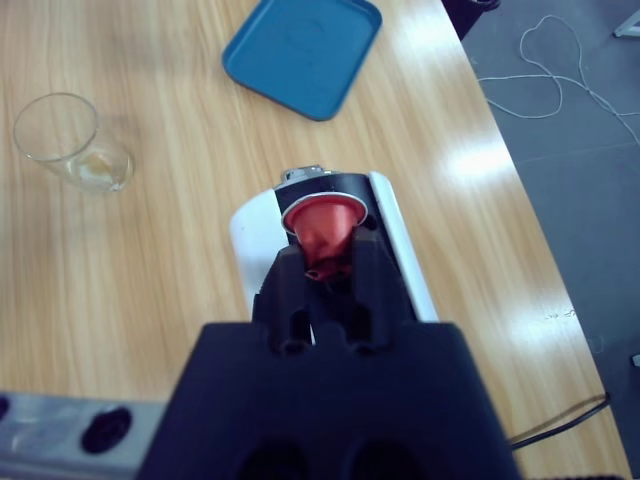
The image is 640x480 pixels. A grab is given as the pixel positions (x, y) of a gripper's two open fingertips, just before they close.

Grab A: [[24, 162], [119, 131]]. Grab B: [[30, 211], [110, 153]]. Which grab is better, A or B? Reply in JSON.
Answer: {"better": "A", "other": "finger_hits_object"}

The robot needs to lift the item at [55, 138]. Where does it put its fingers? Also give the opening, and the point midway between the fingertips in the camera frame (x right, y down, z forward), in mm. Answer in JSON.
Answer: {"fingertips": [[32, 172], [110, 115]], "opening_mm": 90, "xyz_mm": [-250, -109, 285]}

